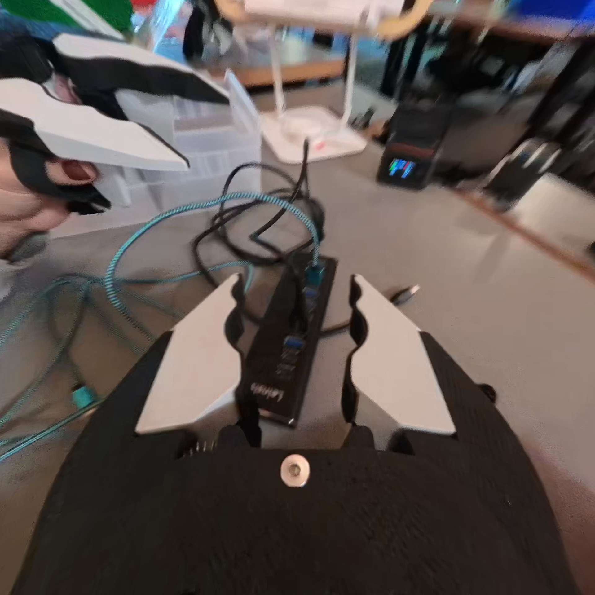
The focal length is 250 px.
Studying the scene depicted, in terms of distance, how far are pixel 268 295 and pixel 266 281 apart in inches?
0.75

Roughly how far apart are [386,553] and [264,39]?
1.153 m

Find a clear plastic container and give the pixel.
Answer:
(209, 145)

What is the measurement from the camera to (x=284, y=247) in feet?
0.999

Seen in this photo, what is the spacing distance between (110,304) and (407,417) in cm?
28.9

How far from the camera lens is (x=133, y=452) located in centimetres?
5.7

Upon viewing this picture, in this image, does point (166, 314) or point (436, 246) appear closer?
point (166, 314)

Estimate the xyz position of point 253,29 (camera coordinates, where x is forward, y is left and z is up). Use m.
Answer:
(0.877, 0.154, 0.942)

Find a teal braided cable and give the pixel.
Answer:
[206, 206]

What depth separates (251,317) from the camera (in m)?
0.241

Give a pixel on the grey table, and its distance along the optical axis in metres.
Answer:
(418,257), 0.297 metres

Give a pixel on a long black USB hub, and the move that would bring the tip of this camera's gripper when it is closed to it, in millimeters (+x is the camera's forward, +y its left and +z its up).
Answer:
[286,350], offset (41, 8, -55)

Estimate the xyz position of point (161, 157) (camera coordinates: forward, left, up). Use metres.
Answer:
(0.125, 0.068, 0.070)

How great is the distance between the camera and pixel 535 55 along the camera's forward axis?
115.1cm

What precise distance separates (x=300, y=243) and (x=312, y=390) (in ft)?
0.580

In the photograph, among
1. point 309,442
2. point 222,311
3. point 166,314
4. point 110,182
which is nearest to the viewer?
point 222,311

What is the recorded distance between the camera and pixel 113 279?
0.269m

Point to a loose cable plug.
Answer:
(405, 293)

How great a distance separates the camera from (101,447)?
58mm

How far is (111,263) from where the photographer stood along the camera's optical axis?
23.5 cm

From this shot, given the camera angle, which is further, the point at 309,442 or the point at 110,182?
the point at 309,442

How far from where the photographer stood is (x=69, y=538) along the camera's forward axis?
45 mm
